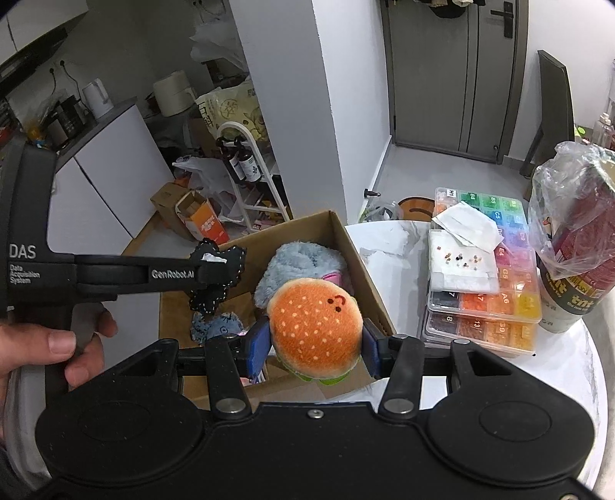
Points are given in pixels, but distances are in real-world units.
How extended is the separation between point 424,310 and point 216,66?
2.233 metres

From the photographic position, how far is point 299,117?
2.719ft

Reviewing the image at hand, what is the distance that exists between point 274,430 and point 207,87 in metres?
2.123

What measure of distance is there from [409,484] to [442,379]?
0.274 metres

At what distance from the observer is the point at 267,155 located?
1021mm

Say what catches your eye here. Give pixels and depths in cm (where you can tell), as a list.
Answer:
- burger toy (314,327): 12.3 cm
- small blue toy (215,327)
- big cup (573,296)

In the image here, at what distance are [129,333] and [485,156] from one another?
2.281 m

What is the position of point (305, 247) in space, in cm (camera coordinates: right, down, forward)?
(-1.1, -0.7, 29.9)

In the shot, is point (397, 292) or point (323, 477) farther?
point (397, 292)

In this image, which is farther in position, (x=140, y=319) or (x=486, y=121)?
(x=486, y=121)

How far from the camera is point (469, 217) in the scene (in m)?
0.308

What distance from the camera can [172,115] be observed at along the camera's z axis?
1458 mm

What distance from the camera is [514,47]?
0.910 metres

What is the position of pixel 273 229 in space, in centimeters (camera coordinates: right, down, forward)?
(-4.4, -2.5, 29.4)

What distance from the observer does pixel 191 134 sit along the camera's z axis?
1513 mm

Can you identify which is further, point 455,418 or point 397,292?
point 397,292

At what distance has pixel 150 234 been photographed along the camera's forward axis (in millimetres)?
1595

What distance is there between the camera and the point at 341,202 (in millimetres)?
1077
